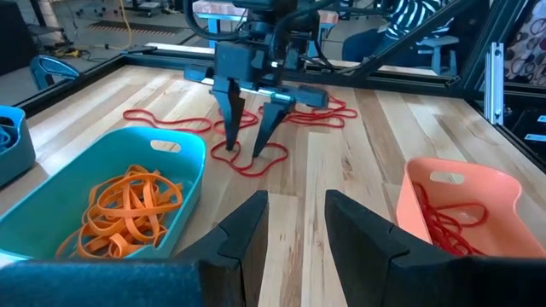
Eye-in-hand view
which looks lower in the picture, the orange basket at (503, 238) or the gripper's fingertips the orange basket at (503, 238)
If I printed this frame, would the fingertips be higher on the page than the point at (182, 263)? yes
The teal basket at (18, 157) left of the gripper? yes
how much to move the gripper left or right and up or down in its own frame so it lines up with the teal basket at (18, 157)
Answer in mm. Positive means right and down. -280, 44
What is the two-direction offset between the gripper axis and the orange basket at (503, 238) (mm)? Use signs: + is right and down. 196, 99
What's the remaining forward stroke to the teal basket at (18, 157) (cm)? 17.2
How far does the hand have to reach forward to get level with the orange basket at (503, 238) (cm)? 11.1
